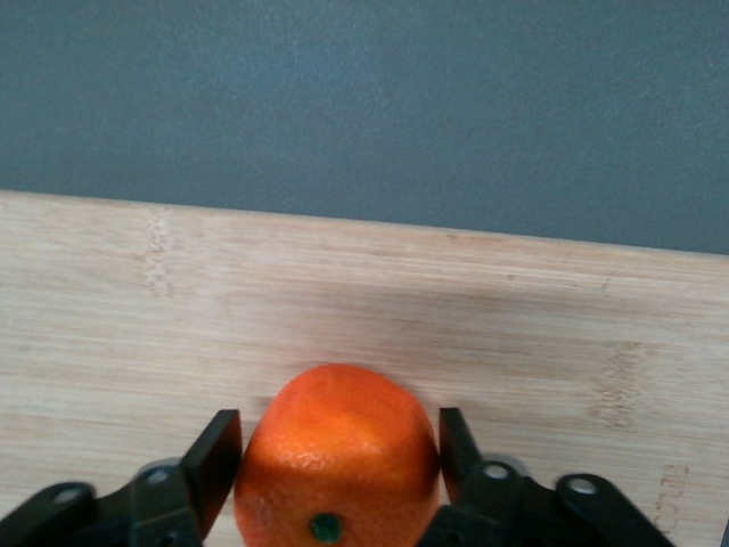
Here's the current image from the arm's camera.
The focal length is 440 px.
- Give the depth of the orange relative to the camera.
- roughly 5.0 inches
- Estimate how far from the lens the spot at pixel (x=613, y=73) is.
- roughly 6.5 inches
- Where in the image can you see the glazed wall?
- I don't see the glazed wall anywhere in the frame.
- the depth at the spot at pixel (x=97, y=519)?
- roughly 4.0 inches
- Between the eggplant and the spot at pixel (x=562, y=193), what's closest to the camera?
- This photo doesn't show any eggplant.
